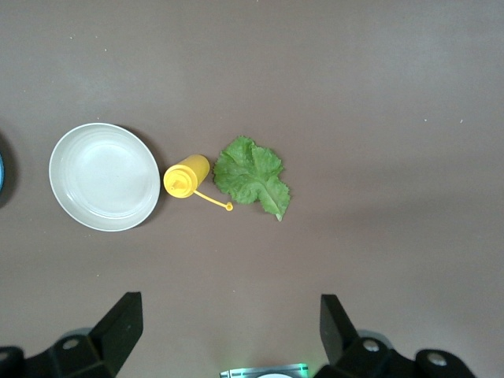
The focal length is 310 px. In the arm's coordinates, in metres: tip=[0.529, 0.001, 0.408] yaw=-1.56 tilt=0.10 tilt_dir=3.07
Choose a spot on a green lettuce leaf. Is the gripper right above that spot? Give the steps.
Green lettuce leaf: at (247, 168)
Where the gripper would land: (247, 176)
Gap right in the picture ≈ 0.000 m
Gap up in the picture ≈ 0.014 m
Picture right, in the arm's axes = (cos(yaw), sin(yaw)) = (cos(-1.56), sin(-1.56)) = (0.011, -1.000)
Picture up, in the arm's axes = (-sin(yaw), cos(yaw)) = (1.000, 0.011)
Move = gap right × picture right + gap up × picture up = 0.000 × (0.011, -1.000) + 0.014 × (1.000, 0.011) = (0.014, 0.000) m
New position = tip + move = (0.529, 0.001) + (0.014, 0.000) = (0.543, 0.001) m
Distance to move = √(0.014² + 0.000²) = 0.014 m
Lined up (within 0.02 m)? 0.014 < 0.02, so yes
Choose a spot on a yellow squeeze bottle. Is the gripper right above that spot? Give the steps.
Yellow squeeze bottle: at (184, 176)
Where the gripper would land: (247, 176)
Gap right in the picture ≈ -0.082 m
Gap up in the picture ≈ 0.024 m
Picture right, in the arm's axes = (cos(yaw), sin(yaw)) = (cos(-1.56), sin(-1.56)) = (0.011, -1.000)
Picture up, in the arm's axes = (-sin(yaw), cos(yaw)) = (1.000, 0.011)
Move = gap right × picture right + gap up × picture up = -0.082 × (0.011, -1.000) + 0.024 × (1.000, 0.011) = (0.023, 0.082) m
New position = tip + move = (0.529, 0.001) + (0.023, 0.082) = (0.552, 0.083) m
Distance to move = √(0.023² + 0.082²) = 0.085 m
Lined up (within 0.02 m)? 0.085 ≥ 0.02, so no
